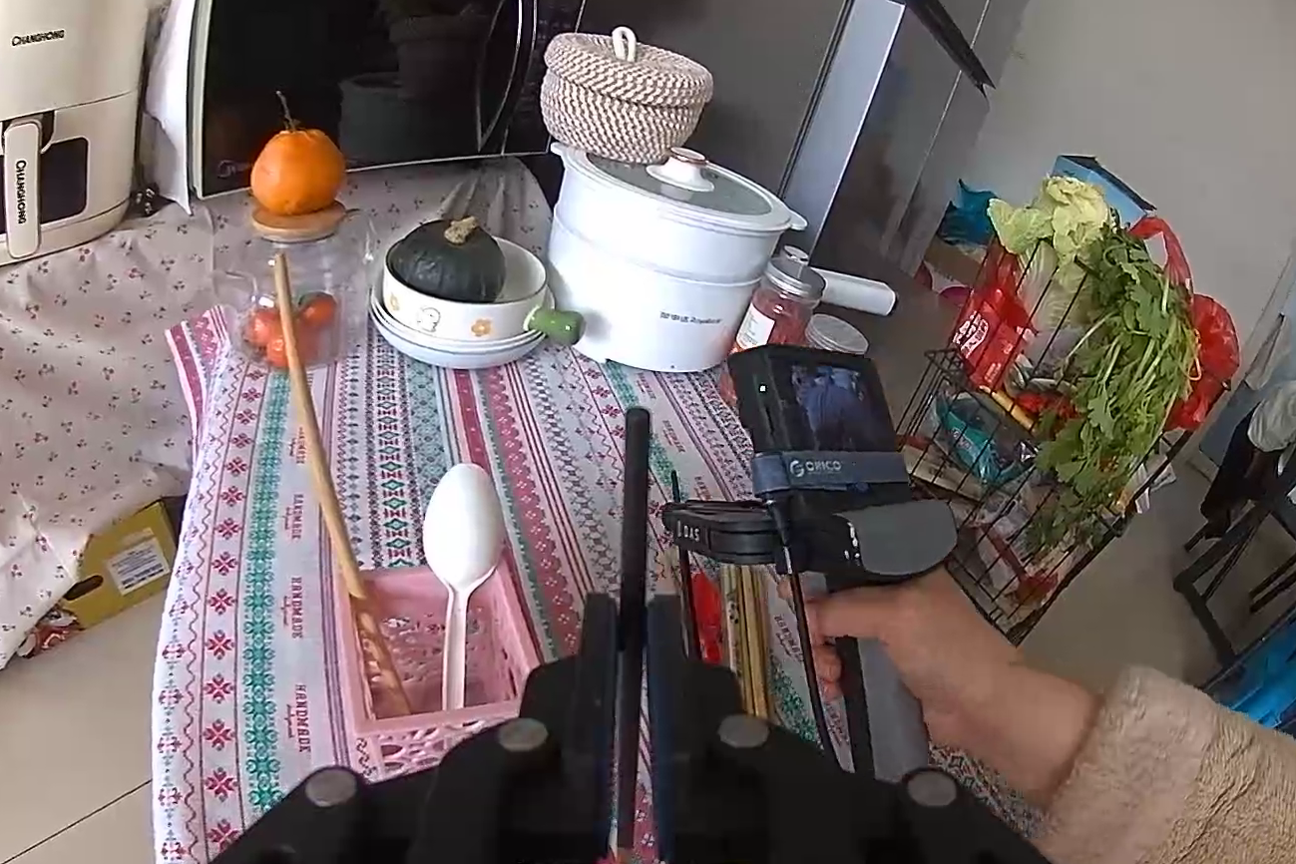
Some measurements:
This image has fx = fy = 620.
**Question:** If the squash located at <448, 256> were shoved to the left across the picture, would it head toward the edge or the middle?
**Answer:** the edge

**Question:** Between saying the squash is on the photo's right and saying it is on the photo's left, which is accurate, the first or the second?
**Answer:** the second

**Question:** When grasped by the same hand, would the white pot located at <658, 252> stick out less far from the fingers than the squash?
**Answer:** no

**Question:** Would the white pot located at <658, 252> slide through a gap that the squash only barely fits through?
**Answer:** no

